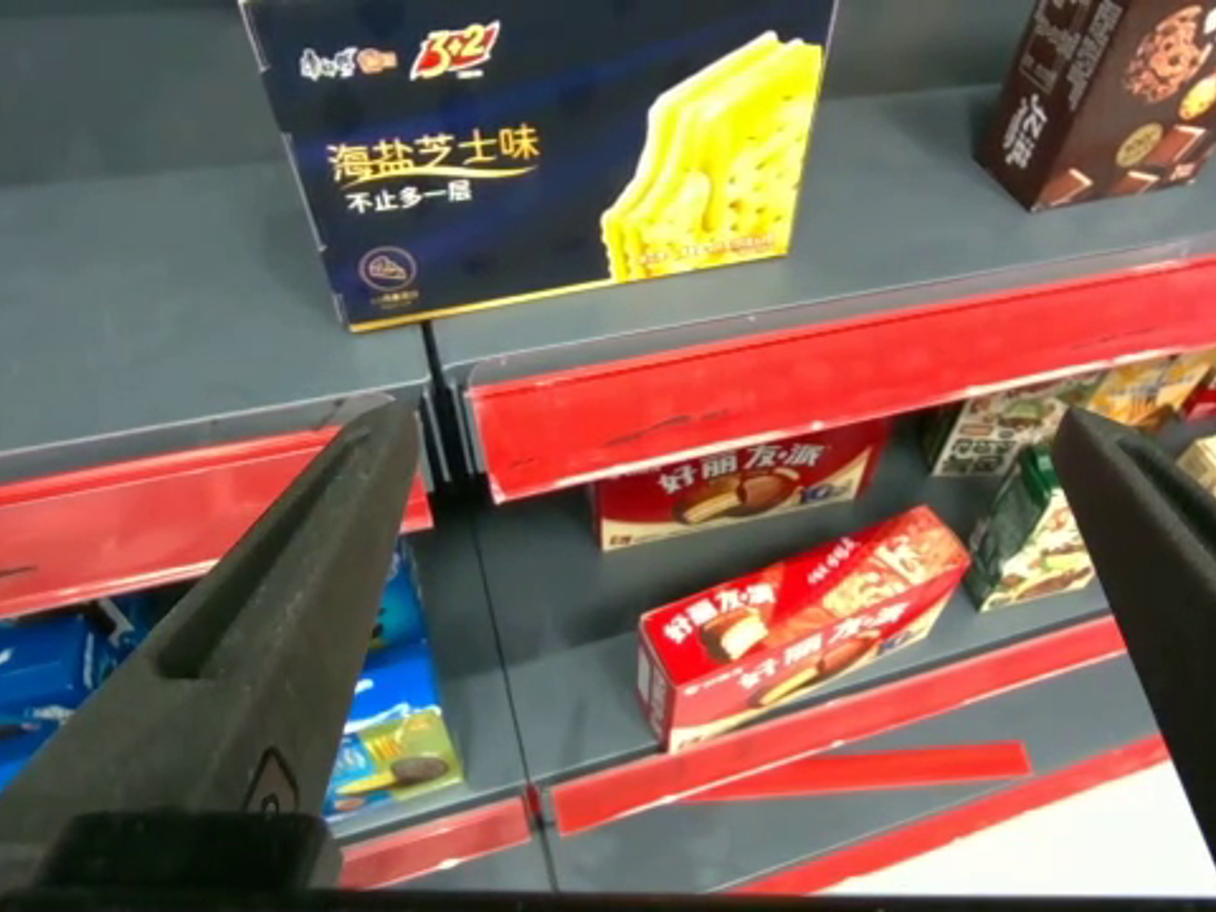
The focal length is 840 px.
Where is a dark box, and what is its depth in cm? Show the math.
Location: (548, 153)
Edges: (292, 165), (804, 165)
Size in the image = 804 - 292 = 512 px
Actual size ≈ 16.5 cm
Depth = focal length × actual size / size in the image = 840 × 16.5 / 512 = 27.1 cm
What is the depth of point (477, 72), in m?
0.237
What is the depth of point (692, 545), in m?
0.730
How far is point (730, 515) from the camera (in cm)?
74.0
